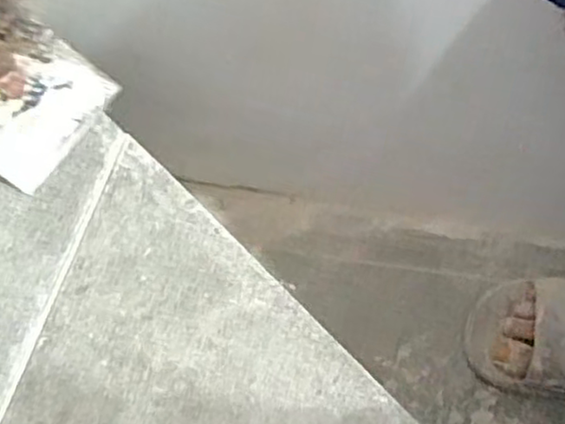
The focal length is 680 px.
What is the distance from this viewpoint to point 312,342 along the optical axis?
14.03 inches

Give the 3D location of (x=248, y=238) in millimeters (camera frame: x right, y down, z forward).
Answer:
(-34, 27, 666)

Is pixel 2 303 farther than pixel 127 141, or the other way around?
pixel 127 141

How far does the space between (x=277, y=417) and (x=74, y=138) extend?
0.738ft

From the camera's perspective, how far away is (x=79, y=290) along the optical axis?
38.0 centimetres

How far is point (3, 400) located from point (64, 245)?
9.3cm

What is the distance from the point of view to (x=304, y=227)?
2.219ft

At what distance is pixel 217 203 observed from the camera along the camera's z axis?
0.686 meters

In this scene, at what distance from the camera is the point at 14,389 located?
35.0cm

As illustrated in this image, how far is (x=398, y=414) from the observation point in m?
0.334

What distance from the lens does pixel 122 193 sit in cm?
41.4

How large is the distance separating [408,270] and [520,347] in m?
0.125

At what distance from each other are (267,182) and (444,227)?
17.9 cm

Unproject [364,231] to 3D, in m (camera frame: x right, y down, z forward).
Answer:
(0.081, 0.020, 0.671)

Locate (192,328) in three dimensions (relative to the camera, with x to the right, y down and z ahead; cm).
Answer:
(-4.8, 6.3, 36.2)

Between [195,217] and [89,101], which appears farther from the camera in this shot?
[89,101]

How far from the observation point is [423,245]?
65.8 centimetres

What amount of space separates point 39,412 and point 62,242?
0.333 feet

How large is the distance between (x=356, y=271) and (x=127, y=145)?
0.292 m

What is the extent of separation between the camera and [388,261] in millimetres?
653
